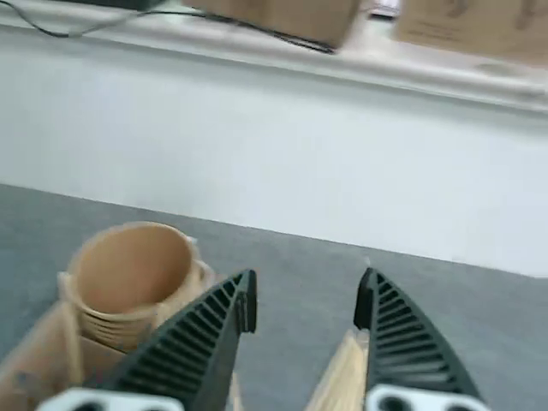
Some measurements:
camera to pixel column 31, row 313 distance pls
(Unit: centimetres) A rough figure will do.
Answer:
About 43 cm
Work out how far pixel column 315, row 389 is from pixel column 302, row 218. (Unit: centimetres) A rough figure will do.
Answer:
About 25 cm
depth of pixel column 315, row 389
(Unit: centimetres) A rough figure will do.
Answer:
About 39 cm
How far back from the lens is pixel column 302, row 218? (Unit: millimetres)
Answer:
About 569 mm
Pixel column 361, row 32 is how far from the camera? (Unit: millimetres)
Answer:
About 417 mm
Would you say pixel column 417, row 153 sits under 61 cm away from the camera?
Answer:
Yes
